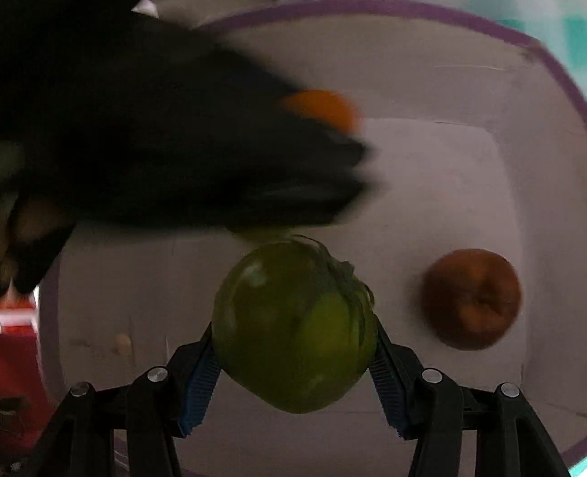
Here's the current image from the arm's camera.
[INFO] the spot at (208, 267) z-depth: 0.215 m
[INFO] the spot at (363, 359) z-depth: 0.085 m
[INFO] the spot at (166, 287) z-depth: 0.220 m
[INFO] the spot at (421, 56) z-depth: 0.150 m
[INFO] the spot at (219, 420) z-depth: 0.184 m
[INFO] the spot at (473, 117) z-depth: 0.188 m
